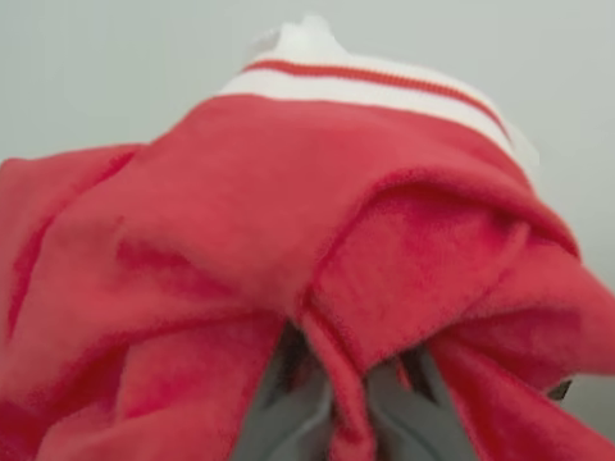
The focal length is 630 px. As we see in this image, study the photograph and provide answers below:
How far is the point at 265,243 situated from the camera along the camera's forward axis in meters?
0.091

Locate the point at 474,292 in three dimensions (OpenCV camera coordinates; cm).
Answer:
(2.5, 0.9, 9.2)

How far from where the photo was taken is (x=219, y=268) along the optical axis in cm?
9.3

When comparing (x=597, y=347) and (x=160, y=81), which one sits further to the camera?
(x=160, y=81)

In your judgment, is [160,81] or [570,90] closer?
[160,81]

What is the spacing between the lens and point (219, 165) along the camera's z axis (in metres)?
0.104

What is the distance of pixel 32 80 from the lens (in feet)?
2.023

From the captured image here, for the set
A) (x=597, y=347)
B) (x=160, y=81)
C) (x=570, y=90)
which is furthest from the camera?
(x=570, y=90)

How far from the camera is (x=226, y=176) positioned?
0.102 meters

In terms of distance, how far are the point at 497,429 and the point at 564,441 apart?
1.1 centimetres

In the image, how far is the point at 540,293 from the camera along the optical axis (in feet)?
0.313

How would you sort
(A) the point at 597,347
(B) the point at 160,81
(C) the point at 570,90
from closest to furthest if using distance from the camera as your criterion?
(A) the point at 597,347
(B) the point at 160,81
(C) the point at 570,90

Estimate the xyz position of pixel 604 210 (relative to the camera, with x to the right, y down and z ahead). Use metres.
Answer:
(0.415, -0.028, 0.854)

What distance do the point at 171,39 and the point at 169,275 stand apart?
573 mm

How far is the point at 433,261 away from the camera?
0.308ft

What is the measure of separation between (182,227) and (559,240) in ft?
0.204

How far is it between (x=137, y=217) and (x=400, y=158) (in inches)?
1.69

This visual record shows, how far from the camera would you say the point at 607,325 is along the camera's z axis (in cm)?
10.0

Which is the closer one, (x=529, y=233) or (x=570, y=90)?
(x=529, y=233)

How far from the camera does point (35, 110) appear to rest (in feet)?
2.066

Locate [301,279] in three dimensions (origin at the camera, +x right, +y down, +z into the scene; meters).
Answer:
(-0.001, 0.007, 0.087)

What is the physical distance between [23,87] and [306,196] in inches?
23.87

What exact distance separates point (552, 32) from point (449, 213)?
71.0 cm
